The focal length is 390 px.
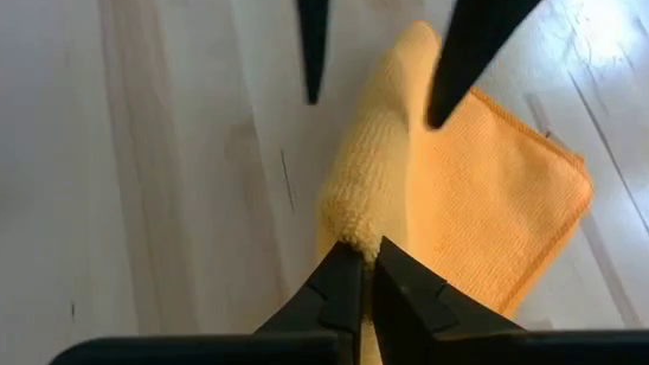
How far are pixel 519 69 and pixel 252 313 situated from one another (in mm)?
232

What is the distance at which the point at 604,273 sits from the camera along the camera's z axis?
216 mm

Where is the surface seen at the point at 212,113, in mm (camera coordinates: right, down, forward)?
(-63, -39, 221)

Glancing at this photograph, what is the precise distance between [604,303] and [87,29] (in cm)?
33.7

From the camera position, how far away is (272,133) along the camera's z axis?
0.221 m

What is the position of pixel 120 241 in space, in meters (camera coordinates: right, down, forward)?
(-0.100, 0.029, 0.191)

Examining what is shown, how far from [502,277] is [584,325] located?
53 mm

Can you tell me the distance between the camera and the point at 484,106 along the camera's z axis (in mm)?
241

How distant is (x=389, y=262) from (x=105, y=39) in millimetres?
226

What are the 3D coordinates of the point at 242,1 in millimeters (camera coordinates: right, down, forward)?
(-53, -117, 251)

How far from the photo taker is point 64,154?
0.202 m

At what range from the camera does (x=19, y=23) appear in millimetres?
225

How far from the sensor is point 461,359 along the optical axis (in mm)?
50

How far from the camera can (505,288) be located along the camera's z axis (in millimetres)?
202

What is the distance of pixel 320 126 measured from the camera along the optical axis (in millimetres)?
226

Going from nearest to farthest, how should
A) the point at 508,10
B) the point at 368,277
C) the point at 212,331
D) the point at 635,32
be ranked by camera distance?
the point at 368,277 → the point at 508,10 → the point at 212,331 → the point at 635,32

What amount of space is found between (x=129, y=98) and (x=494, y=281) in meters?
0.224

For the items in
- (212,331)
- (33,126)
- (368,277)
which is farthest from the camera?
(33,126)

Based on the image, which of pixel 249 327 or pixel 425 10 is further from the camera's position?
pixel 425 10

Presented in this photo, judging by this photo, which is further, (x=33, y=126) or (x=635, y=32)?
(x=635, y=32)

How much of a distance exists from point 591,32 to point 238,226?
0.955 feet

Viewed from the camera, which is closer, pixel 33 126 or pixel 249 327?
pixel 249 327

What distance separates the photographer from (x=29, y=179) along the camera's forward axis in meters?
0.196
